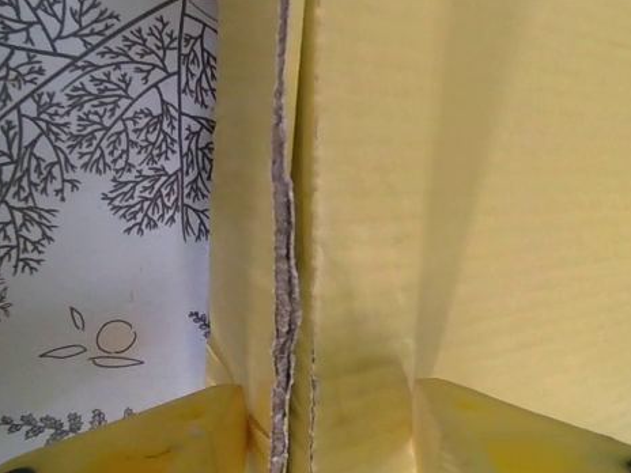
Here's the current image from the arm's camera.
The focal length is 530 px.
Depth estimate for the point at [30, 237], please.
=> 94 millimetres
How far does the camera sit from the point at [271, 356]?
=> 85 millimetres
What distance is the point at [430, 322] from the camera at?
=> 99 millimetres
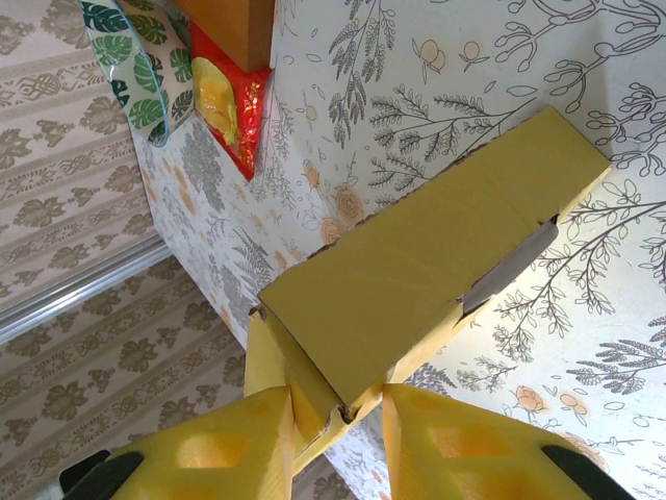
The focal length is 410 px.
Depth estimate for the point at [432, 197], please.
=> 113 millimetres
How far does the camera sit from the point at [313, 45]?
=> 224 millimetres
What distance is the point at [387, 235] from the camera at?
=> 103 millimetres
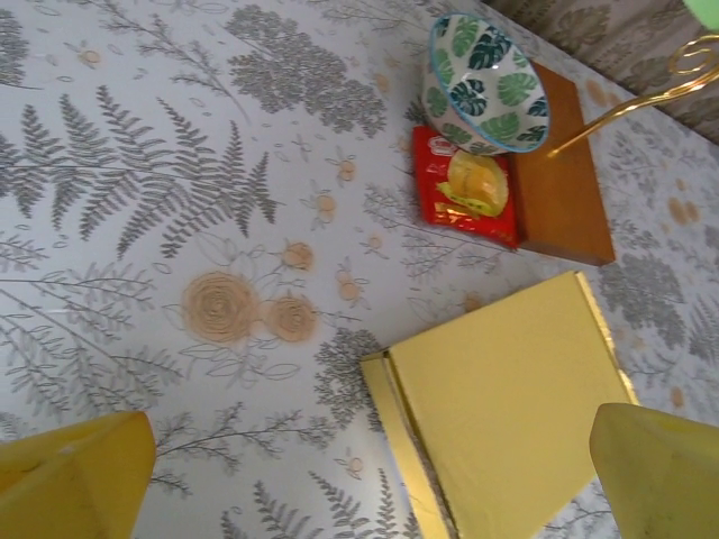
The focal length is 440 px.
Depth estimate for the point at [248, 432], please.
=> 225 millimetres
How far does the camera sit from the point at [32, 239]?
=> 205 millimetres
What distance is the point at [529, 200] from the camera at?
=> 373 millimetres
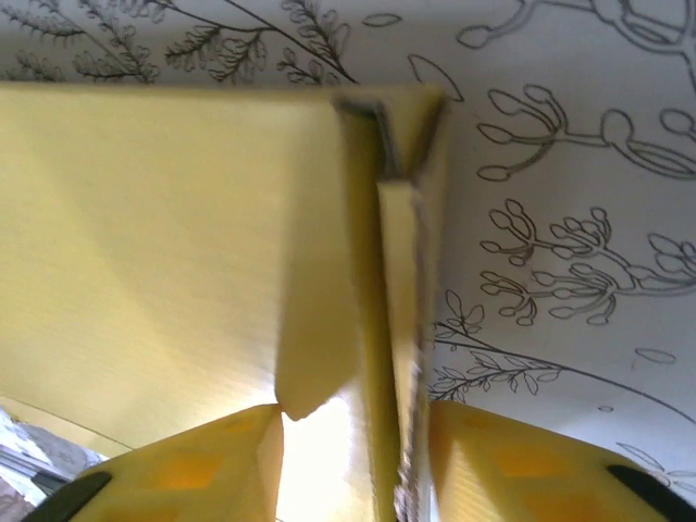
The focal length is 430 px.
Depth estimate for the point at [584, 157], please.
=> 70 millimetres
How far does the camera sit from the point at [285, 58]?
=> 81 millimetres
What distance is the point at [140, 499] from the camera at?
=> 58 millimetres
